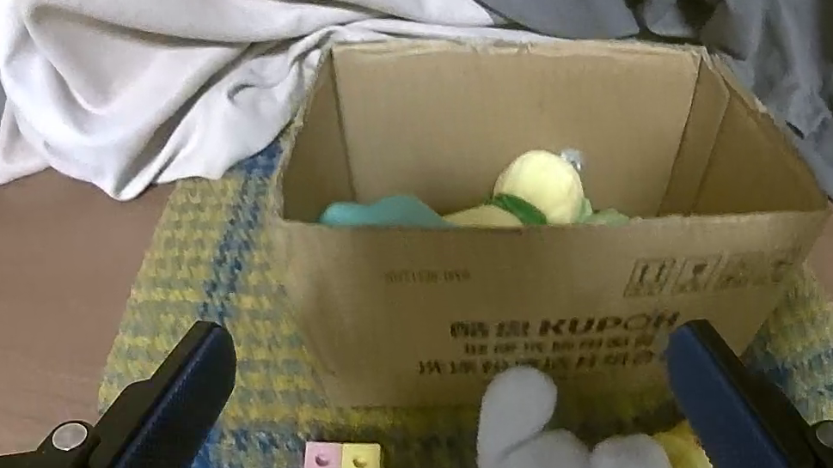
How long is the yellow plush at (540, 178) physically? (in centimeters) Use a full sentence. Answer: The true length of the yellow plush at (540, 178), not its pixel size, is 5.2 centimeters.
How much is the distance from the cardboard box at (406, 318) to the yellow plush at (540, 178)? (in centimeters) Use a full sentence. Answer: A string stretched from the cardboard box at (406, 318) to the yellow plush at (540, 178) would measure 13.3 centimeters.
